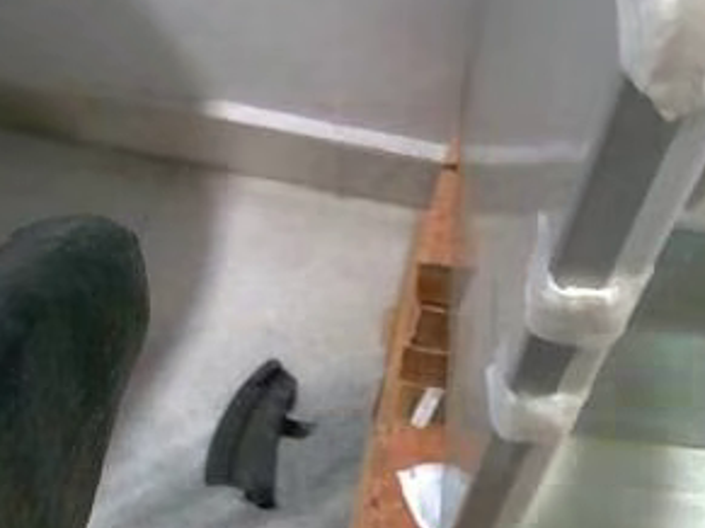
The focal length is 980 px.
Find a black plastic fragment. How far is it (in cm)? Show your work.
Position in the image: (250, 437)
Edges: (237, 487), (287, 372)
Size in pixels = √((287 − 237)² + (487 − 372)²) = 125 px
Actual size ≈ 10.8 cm
Distance from the camera = focal length × actual size / size in pixels = 980 × 10.8 / 125 = 84.7 cm
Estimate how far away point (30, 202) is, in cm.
95.2
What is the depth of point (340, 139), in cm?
92.7
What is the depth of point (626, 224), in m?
0.288
